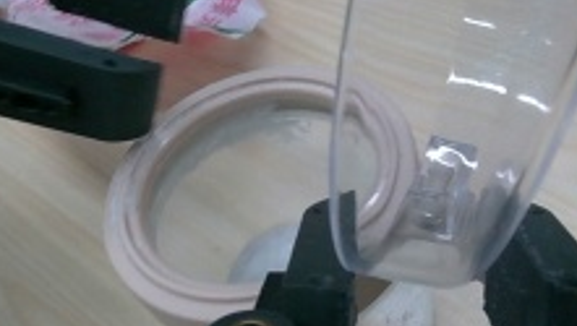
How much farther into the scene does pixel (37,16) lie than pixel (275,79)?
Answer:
15.9 cm
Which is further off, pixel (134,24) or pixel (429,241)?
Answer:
Pixel (134,24)
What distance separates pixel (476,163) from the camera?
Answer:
6.7 cm
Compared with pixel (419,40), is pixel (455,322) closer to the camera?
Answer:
No
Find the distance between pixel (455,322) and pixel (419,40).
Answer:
15.9 cm
